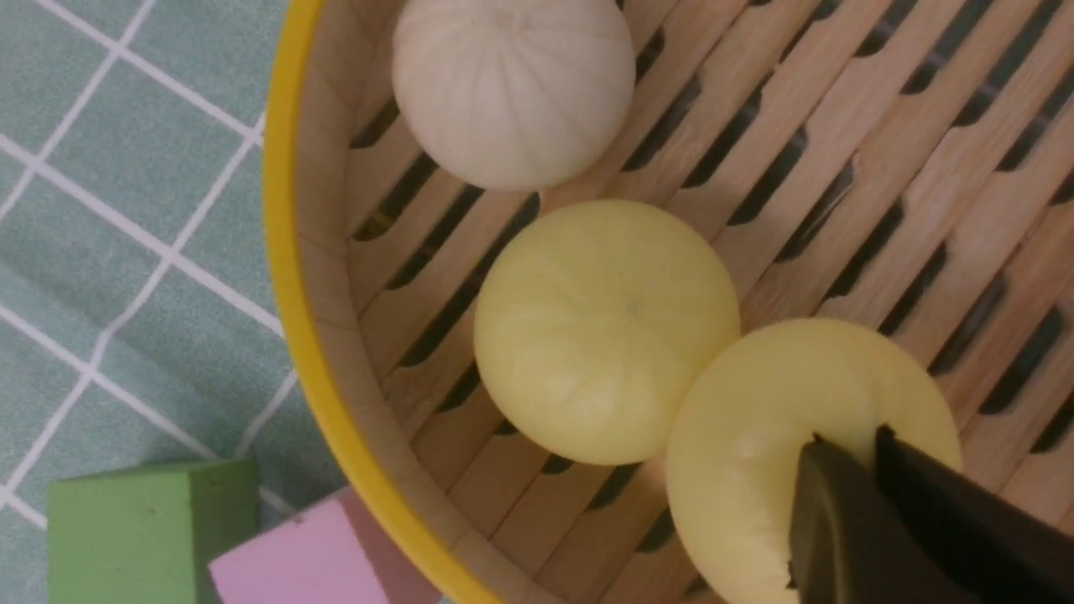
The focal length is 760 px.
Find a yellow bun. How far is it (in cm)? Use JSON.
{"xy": [606, 320], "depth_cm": 13.9}
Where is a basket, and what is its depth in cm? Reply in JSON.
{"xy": [848, 132], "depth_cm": 18.0}
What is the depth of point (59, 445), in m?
0.20
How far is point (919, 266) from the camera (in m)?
0.18
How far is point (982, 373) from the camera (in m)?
0.17
